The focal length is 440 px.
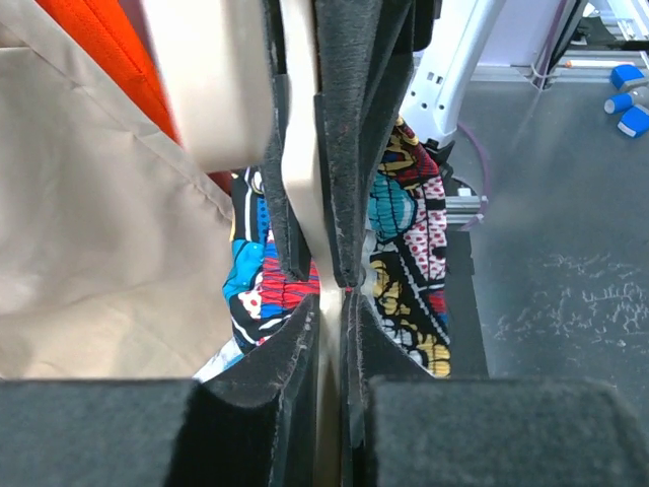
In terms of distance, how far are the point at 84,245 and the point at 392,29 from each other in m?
0.35

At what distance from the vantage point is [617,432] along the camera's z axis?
0.099 ft

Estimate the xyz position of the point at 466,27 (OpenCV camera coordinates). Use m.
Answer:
(0.135, -0.205, 0.407)

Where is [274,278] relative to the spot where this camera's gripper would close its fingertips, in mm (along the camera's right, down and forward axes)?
(-23, -7, 22)

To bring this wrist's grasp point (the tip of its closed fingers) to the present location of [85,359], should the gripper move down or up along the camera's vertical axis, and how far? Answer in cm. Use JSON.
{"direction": "down", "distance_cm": 9.9}

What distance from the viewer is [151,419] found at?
0.03 metres

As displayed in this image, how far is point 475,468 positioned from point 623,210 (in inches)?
28.10

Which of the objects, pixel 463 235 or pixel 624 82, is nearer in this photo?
pixel 463 235

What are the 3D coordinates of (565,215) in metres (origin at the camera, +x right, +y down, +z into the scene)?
(0.344, -0.040, 0.600)

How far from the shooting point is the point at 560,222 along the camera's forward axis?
1.949ft

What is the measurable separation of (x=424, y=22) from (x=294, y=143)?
69mm

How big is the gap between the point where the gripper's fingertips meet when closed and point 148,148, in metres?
0.25

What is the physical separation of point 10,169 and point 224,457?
1.026 feet

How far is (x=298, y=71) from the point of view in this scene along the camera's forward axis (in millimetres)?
95

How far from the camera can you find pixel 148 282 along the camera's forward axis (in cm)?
49.1

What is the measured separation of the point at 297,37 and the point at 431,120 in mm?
392

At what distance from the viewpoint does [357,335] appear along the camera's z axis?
10.2cm

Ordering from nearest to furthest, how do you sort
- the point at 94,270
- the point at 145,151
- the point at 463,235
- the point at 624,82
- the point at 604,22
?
the point at 145,151 → the point at 94,270 → the point at 463,235 → the point at 624,82 → the point at 604,22

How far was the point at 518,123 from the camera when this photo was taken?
69.3cm

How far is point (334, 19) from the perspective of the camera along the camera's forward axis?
8.9cm

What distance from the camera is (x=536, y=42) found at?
715 mm

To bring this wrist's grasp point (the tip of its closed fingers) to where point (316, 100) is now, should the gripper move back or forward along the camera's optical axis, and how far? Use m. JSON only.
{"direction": "back", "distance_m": 0.054}

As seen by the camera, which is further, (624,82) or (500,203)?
(624,82)

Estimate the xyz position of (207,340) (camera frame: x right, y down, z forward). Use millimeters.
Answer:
(-137, 114, 525)

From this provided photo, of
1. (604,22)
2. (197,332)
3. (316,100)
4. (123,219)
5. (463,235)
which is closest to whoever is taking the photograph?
(316,100)

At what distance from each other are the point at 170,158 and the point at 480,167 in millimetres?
466

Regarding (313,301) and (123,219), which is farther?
(123,219)
